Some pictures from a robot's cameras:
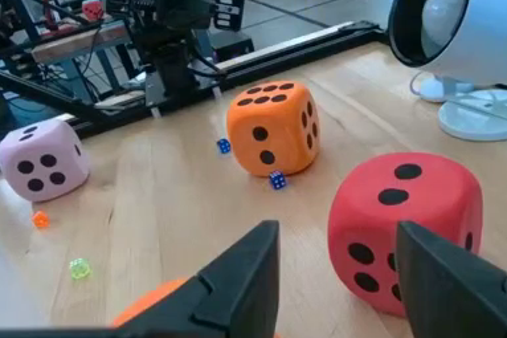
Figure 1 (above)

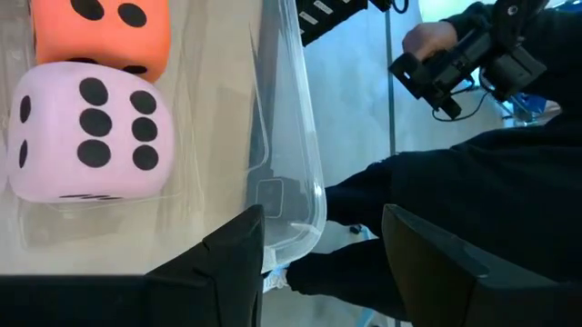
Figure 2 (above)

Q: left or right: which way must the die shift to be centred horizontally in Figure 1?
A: left
